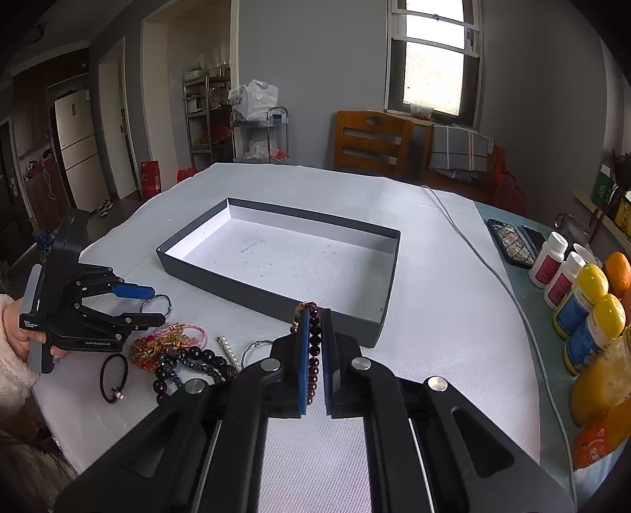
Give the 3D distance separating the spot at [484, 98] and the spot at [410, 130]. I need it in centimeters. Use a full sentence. The Euclidean distance from the spot at [484, 98] to the spot at [410, 130] measures 49.6 centimeters.
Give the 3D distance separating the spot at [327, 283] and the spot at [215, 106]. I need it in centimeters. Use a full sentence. The Euclidean distance from the spot at [327, 283] to the spot at [215, 106] measures 254.9 centimeters.
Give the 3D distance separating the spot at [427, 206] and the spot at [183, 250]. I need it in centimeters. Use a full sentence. The Euclidean distance from the spot at [427, 206] to the spot at [183, 250] measures 48.4 centimeters.
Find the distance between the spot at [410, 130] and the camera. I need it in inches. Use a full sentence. The spot at [410, 130] appears at a camera distance of 38.9 inches.
